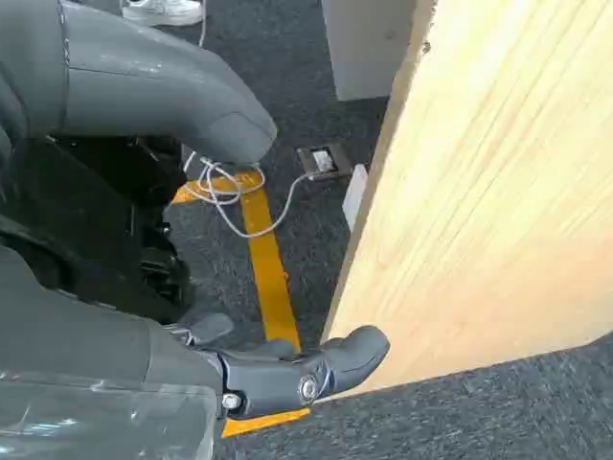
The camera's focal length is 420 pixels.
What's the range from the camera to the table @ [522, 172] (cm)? Roughly 29.9 centimeters
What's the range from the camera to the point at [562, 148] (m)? Roughly 0.287 meters
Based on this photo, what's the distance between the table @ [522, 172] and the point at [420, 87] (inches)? Roughly 5.2 inches
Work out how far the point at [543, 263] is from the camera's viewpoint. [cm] Roughly 45.0 centimeters
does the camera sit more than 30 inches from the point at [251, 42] Yes
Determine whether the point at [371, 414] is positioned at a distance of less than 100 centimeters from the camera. Yes
